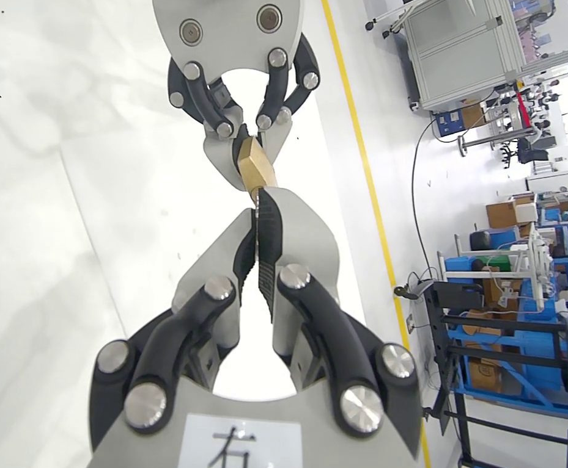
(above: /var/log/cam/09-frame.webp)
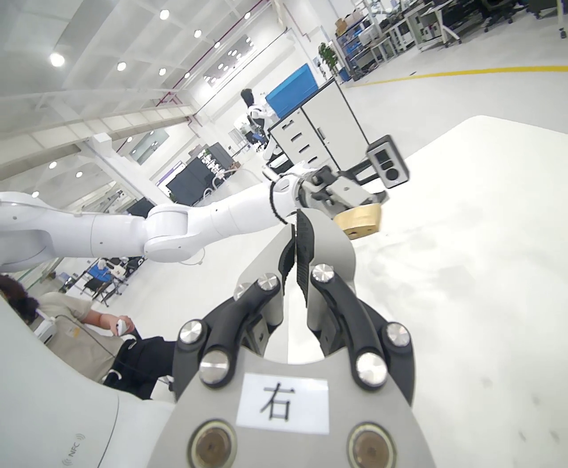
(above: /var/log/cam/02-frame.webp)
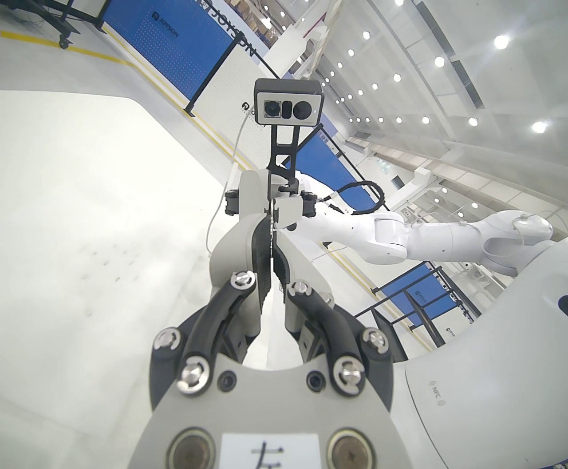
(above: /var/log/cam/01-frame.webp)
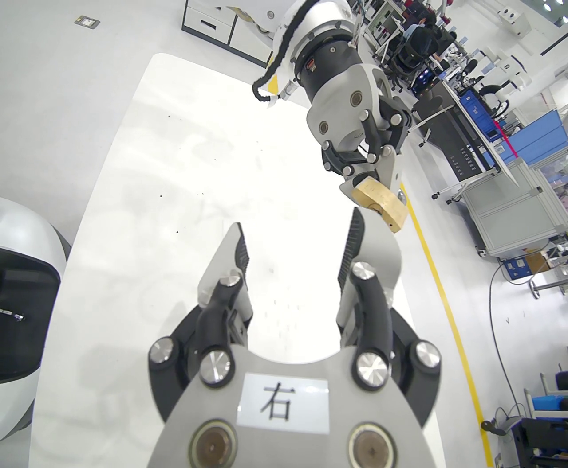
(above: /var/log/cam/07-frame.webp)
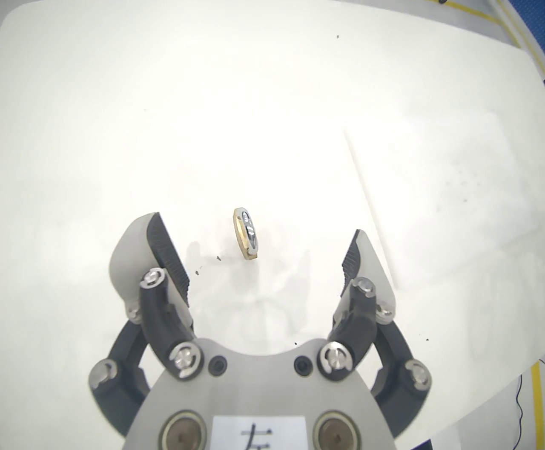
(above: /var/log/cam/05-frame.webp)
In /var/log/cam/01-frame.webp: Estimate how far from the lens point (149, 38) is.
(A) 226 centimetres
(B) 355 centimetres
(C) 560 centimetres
A

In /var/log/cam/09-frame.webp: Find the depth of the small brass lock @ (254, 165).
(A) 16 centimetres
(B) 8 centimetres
A

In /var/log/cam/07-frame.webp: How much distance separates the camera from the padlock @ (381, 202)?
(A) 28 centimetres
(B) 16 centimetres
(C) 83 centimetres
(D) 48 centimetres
B

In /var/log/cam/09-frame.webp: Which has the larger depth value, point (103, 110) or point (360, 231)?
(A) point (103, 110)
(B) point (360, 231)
B

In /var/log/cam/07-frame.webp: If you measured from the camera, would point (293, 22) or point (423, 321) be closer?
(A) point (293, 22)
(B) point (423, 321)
A

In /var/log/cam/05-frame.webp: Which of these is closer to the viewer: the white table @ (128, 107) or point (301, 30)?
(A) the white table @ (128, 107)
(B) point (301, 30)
A

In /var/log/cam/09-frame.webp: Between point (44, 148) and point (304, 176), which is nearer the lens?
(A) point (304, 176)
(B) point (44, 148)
B

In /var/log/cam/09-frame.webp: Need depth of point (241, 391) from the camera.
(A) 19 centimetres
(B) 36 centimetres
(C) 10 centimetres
B

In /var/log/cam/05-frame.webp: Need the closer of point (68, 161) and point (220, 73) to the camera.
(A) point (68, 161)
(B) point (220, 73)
A

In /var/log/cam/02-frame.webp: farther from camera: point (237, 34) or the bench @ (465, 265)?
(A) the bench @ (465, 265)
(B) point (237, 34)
B

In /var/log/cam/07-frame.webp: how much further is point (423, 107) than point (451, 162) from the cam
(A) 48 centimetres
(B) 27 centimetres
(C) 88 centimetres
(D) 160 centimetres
C

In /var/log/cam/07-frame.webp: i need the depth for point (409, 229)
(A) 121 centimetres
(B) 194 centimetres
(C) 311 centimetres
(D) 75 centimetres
B

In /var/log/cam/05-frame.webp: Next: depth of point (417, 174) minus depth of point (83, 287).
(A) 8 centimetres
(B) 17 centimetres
A

